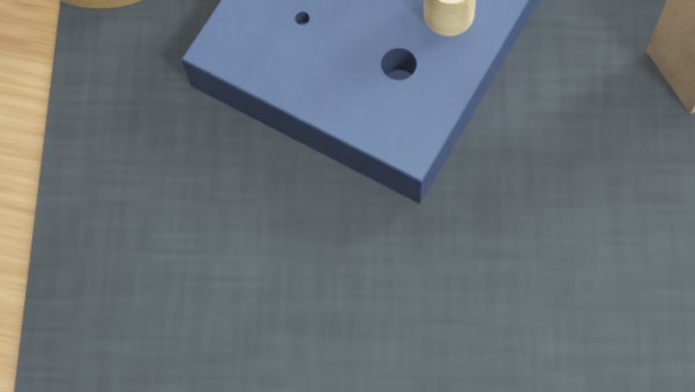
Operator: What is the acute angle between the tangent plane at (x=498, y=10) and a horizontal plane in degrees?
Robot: 0 degrees.
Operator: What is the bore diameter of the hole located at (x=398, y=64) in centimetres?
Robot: 1.3 cm.
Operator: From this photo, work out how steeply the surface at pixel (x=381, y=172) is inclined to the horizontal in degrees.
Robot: 90 degrees.
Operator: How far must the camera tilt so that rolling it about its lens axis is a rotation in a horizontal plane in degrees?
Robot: 22 degrees.
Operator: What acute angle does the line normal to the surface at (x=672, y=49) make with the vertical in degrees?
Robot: 90 degrees.
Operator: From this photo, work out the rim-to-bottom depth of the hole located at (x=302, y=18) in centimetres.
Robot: 0.8 cm.
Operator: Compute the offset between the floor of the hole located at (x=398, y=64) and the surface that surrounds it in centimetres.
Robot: 1.7 cm.
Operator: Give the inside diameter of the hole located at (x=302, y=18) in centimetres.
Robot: 0.5 cm.
